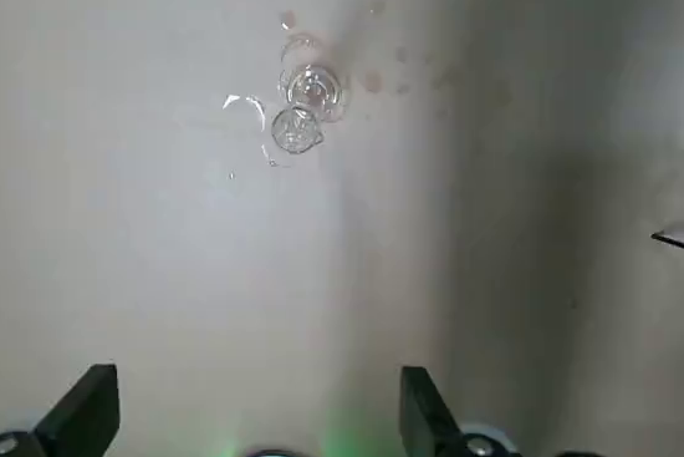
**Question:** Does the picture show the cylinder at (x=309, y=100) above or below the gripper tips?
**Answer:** In the picture, the cylinder at (x=309, y=100) is above the gripper tips.

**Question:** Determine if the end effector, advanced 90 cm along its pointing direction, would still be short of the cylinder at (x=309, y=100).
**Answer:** no

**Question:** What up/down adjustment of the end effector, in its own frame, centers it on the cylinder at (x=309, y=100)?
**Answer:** Move 12.9 cm up.

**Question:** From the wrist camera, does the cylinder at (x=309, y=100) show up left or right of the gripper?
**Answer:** Right, no doubt.

